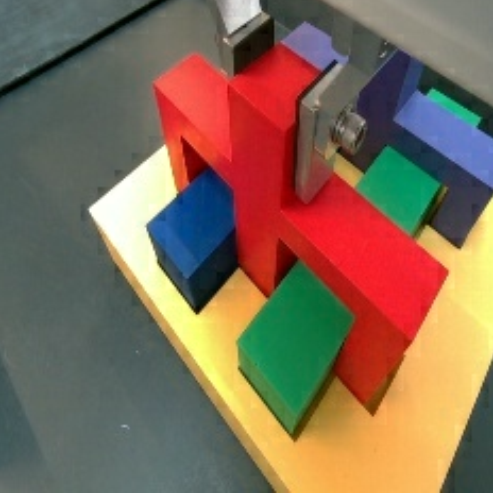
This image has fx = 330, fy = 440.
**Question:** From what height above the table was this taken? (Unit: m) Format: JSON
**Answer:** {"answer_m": 0.229}

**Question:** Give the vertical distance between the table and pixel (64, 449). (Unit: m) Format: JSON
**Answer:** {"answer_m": 0.000}

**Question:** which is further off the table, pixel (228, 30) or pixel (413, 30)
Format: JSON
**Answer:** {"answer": "pixel (413, 30)"}

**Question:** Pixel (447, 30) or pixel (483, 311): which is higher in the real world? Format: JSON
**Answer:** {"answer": "pixel (447, 30)"}

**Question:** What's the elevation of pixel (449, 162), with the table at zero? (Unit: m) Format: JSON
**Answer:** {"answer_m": 0.092}

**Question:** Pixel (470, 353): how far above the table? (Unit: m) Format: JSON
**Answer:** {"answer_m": 0.054}

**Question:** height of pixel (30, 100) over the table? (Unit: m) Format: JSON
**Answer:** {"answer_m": 0.000}

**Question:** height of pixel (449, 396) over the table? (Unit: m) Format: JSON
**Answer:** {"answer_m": 0.054}

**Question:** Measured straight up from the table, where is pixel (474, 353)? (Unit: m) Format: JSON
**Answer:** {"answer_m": 0.054}

